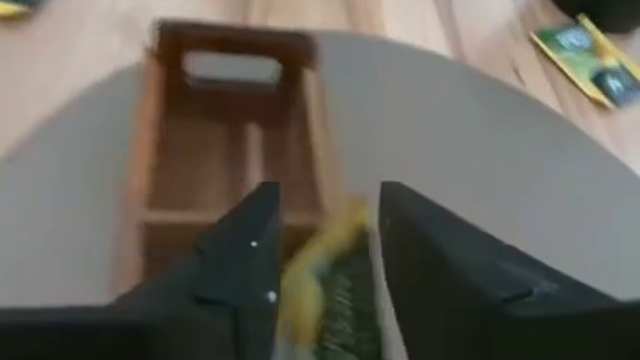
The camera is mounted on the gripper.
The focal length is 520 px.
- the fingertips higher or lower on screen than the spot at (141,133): lower
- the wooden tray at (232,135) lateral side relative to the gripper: left
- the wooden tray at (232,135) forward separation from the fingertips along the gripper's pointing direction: 137 millimetres
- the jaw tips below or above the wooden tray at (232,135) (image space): below
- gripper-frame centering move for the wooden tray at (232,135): 39 millimetres to the left, 42 millimetres down
